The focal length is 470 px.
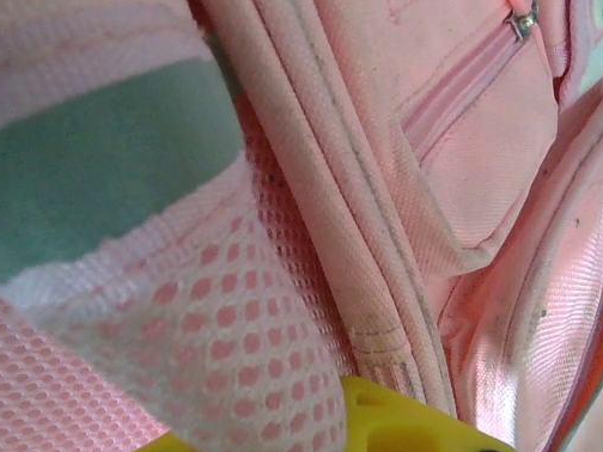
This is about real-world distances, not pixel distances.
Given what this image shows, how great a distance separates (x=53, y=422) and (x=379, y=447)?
59 millimetres

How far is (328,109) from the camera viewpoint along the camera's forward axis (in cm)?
8.5

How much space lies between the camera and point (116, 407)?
0.090 meters

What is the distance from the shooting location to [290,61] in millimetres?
81

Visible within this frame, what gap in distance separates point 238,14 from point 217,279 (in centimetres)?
4.4

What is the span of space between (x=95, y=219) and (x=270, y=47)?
0.144 feet

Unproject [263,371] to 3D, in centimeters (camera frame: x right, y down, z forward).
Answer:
(-0.4, 1.7, 5.6)

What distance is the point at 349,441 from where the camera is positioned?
6.5cm

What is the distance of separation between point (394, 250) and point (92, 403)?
6.5 centimetres

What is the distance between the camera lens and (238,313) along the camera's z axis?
0.055m

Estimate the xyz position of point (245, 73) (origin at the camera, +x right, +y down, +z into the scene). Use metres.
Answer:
(-0.009, -0.025, 0.078)

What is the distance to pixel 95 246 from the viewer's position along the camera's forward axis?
0.164 ft

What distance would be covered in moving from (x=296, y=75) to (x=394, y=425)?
0.059m

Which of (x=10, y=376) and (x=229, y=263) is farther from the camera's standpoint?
(x=10, y=376)

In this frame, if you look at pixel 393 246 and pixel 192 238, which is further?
pixel 393 246

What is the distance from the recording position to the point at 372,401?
78 mm

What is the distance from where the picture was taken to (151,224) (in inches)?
2.04

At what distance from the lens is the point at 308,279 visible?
10.0 centimetres

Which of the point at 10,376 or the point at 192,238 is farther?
the point at 10,376

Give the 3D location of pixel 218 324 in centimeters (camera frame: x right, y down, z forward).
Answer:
(-0.9, 1.1, 5.4)

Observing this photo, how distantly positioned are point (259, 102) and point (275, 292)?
0.036 meters
